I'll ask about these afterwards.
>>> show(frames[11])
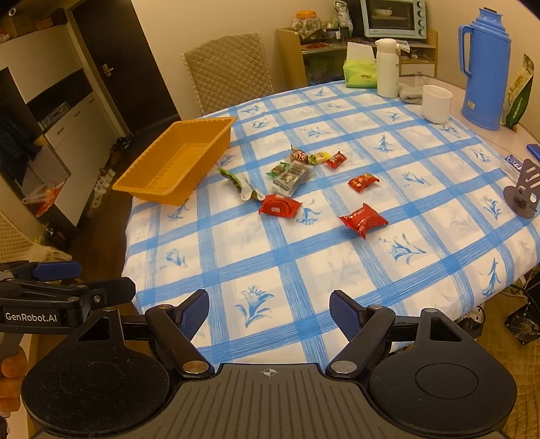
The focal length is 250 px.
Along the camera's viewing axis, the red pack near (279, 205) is 404 mm out.
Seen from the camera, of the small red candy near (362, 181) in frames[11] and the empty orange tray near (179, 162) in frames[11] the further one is the empty orange tray.
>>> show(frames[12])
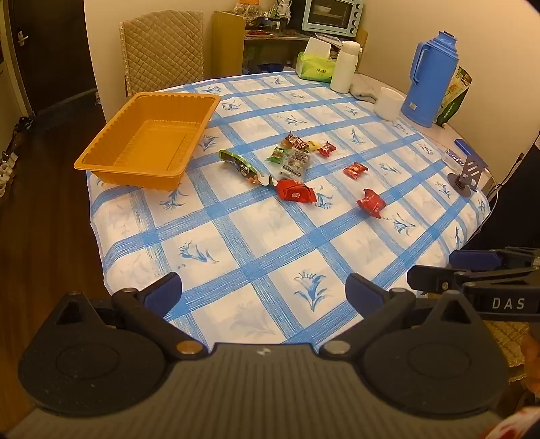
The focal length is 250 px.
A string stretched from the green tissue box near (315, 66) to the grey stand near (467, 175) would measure 602 mm.
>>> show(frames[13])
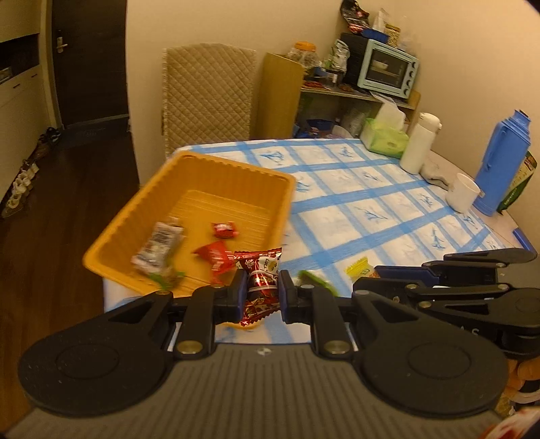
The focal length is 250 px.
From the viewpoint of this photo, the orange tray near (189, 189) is 448 mm away.
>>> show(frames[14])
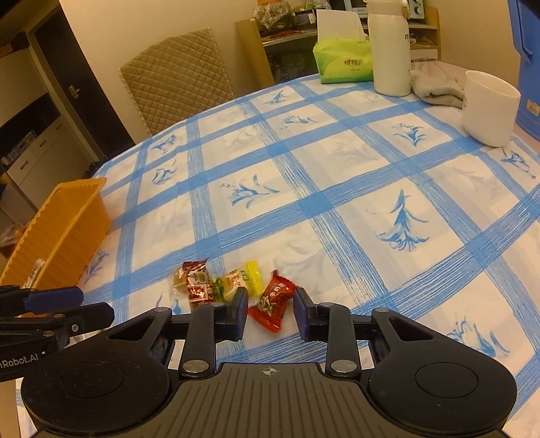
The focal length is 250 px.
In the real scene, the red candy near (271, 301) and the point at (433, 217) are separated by 160 mm, point to point.
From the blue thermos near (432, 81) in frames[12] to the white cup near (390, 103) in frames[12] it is 209 mm.
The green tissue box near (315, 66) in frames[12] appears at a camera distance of 753 mm.
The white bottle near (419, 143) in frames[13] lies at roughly 598 mm from the camera.
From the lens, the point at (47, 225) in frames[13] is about 1195 mm away.
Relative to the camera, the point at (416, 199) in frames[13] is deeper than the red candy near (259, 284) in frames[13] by 407 mm.
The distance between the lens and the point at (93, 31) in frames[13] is 1641 mm.
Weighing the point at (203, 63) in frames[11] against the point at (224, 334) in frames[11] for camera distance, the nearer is the point at (224, 334) in frames[11].
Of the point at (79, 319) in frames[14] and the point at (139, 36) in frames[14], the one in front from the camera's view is the point at (79, 319) in frames[14].
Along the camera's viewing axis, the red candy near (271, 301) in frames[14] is 172 mm out.
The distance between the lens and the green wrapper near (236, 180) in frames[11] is 457 mm.
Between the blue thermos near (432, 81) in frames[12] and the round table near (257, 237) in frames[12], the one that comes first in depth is the round table.
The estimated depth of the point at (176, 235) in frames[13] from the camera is 347 mm.
